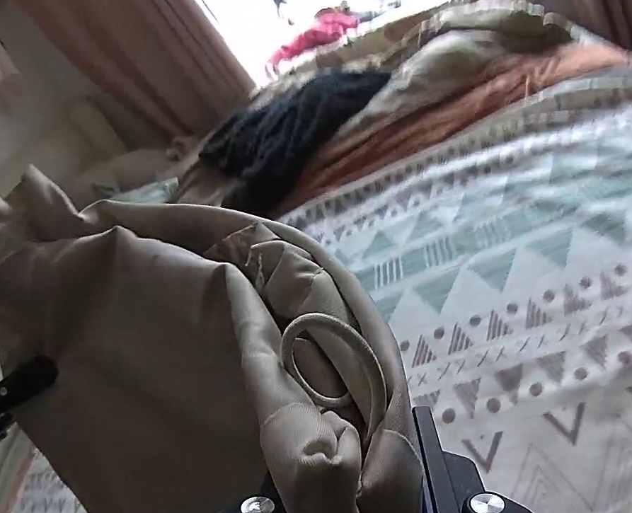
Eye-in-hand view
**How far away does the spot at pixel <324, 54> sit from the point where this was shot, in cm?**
157.3 cm or so.

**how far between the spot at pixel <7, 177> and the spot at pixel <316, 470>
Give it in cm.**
The distance is about 184.1 cm.

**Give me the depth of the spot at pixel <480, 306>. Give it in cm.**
That's 47.9 cm.

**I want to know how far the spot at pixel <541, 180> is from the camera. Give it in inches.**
Around 23.2 in.

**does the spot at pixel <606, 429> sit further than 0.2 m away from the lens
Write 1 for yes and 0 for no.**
1

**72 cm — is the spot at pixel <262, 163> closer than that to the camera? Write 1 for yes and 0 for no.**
0

